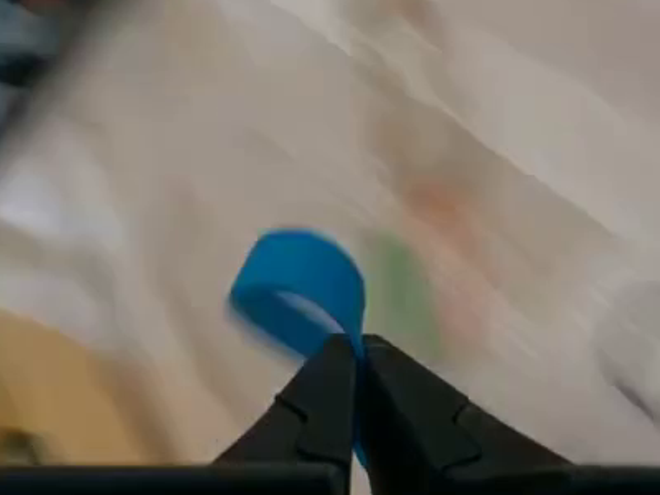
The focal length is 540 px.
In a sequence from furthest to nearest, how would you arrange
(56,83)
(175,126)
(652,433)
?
(56,83) → (175,126) → (652,433)

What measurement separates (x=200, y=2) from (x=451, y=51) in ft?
0.85

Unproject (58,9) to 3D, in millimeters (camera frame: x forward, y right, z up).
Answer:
(566, -295, 259)

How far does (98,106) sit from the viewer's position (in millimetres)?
485

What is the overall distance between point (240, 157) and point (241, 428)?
17.3 cm

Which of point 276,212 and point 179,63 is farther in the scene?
point 179,63

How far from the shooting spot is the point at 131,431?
1.005 ft

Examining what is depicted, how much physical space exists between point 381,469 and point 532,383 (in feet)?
0.48

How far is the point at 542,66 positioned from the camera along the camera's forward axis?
0.26 meters

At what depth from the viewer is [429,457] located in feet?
0.20

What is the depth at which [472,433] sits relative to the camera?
6.5cm

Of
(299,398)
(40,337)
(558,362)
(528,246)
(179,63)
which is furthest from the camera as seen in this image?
(179,63)

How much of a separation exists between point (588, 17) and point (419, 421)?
250mm

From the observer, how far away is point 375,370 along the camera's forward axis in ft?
0.28

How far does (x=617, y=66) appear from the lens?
0.24 meters

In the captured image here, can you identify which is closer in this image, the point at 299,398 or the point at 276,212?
the point at 299,398

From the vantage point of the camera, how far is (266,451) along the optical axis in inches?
2.33

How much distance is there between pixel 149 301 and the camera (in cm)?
34.9

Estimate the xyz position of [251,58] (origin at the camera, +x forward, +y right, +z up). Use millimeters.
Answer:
(384, -57, 136)

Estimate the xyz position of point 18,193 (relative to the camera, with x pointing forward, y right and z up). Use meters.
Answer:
(0.511, -0.309, 0.053)

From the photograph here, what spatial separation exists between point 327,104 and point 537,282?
0.551ft

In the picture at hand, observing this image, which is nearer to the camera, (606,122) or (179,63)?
(606,122)

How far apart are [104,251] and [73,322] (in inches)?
2.27
